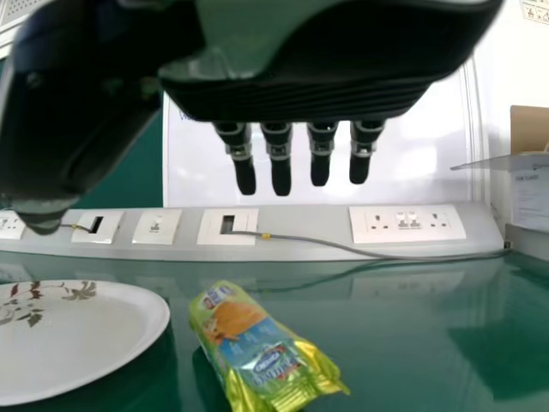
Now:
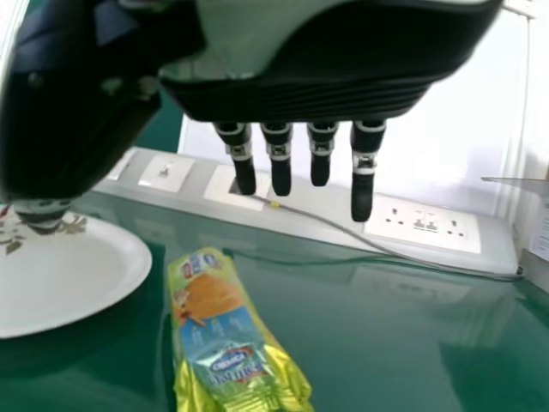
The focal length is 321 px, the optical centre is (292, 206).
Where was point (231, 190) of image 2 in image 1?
[222, 232]
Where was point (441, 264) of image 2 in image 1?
[432, 256]
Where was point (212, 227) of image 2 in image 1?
[212, 270]
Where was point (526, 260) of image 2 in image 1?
[510, 233]
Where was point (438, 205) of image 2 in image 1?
[417, 203]
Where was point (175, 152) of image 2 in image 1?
[161, 206]
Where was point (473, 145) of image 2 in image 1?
[436, 141]
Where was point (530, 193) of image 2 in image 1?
[500, 171]
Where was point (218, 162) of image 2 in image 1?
[204, 207]
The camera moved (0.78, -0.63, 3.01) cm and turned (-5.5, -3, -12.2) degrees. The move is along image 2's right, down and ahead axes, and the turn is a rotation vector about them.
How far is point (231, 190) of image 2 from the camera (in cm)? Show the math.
Match in image 1: (222, 232)
Lens distortion: small
Without the rotation = (222, 232) rotated by (5.5, 3, 12.2) degrees = (239, 188)
Parallax in x = 239 - 231 = 8 px, too small to triangulate
Estimated depth: about 56.8 cm
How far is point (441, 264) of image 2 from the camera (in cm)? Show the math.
Match in image 1: (432, 256)
Lens distortion: too large to triangulate
Estimated depth: about 50.4 cm
